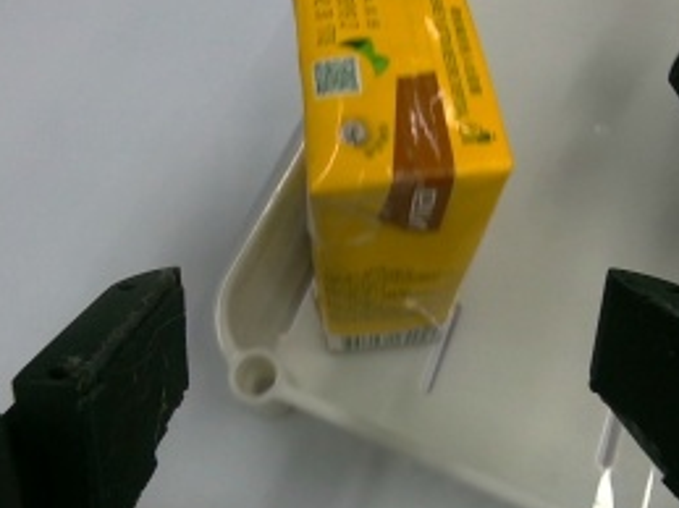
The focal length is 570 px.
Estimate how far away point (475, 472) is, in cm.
17.4
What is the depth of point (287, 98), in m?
0.254
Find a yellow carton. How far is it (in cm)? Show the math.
Position in the image: (407, 150)
Endpoints: (305, 159), (506, 144)
Apparent size = √((506 - 305)² + (159 - 144)²) = 202 px
Physical size ≈ 4.0 cm
Distance = focal length · physical size / apparent size = 570 · 4.0 / 202 = 11.3 cm
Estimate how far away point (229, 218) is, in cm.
23.2
